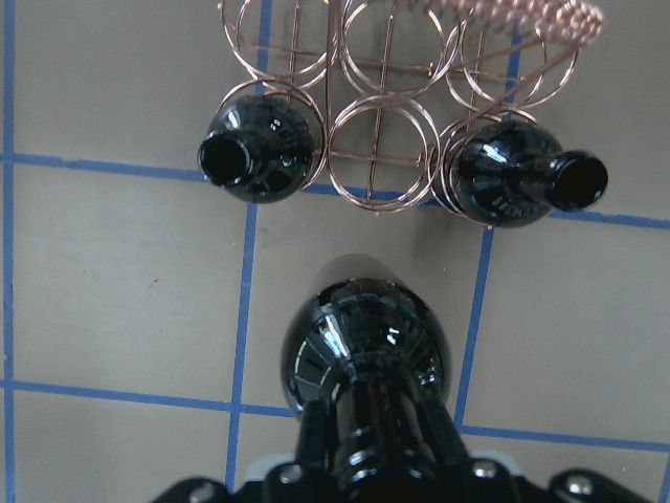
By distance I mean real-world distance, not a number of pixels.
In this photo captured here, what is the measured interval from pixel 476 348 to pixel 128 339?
1.202 ft

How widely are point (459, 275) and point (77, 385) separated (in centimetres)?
42.1

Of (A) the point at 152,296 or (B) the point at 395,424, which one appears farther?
(A) the point at 152,296

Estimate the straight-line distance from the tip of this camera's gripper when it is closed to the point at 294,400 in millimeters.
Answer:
49

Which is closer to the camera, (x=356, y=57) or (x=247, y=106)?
(x=247, y=106)

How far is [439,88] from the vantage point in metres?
0.461

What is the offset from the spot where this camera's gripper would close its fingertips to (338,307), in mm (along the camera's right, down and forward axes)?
(-12, -36, 40)

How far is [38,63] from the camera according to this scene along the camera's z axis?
1.516 ft

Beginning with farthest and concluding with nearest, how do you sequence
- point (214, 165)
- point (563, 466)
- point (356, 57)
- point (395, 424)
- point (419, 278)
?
point (563, 466), point (419, 278), point (356, 57), point (214, 165), point (395, 424)

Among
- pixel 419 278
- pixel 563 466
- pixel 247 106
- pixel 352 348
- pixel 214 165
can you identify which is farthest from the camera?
pixel 563 466

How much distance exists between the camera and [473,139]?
334 millimetres

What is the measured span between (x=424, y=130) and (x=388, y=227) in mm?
101

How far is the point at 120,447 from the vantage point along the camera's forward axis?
0.529m

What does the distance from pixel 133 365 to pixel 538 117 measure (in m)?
0.484

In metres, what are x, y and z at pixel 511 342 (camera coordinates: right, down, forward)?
(0.178, 0.098, 0.506)

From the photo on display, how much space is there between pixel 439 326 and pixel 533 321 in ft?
1.084

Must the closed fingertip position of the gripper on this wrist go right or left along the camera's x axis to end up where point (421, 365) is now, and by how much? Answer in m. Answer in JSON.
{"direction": "right", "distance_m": 0.021}

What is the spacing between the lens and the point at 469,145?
337 millimetres

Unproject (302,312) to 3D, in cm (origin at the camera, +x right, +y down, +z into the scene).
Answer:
(-1.7, 2.8, 21.0)

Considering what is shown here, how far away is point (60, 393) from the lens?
519 millimetres

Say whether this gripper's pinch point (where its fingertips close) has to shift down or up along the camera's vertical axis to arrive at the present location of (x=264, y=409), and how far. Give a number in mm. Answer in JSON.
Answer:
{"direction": "down", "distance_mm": 113}

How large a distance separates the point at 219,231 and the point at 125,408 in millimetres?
222

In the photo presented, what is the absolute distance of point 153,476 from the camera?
1.755 ft

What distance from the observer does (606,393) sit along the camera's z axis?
1.691ft

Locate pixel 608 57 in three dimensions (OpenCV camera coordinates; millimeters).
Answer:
(254, -182, 458)

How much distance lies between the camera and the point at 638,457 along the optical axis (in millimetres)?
529
